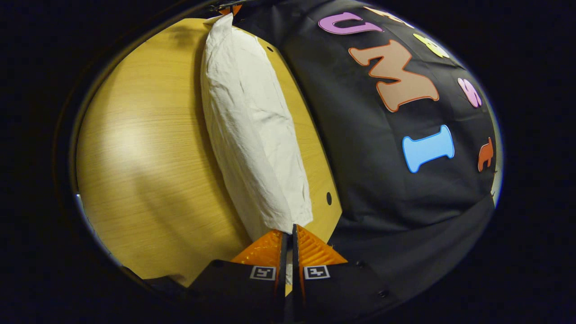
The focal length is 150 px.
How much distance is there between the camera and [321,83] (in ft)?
1.730

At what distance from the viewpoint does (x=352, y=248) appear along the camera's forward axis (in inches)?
24.69

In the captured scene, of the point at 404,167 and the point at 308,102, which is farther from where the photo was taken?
the point at 308,102

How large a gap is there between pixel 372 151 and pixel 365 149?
0.032 m

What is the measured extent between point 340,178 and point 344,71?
21.12 inches

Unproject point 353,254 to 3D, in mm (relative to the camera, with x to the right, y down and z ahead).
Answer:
(346, 547, 577)

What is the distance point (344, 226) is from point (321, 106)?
0.682m

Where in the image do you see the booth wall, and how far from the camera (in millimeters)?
(396,189), 487 millimeters

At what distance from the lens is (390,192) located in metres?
0.506

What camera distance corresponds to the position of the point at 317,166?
1.681 ft

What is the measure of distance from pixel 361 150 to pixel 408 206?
1.326ft

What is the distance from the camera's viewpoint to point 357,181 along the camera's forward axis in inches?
22.31

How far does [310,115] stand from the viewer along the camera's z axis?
0.600 meters

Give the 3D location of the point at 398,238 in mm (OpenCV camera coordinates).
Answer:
(602, 453, 517)

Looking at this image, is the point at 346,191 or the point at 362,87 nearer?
the point at 362,87

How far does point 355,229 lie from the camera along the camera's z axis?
646 millimetres

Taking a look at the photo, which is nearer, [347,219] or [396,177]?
[396,177]

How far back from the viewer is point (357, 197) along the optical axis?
588 millimetres
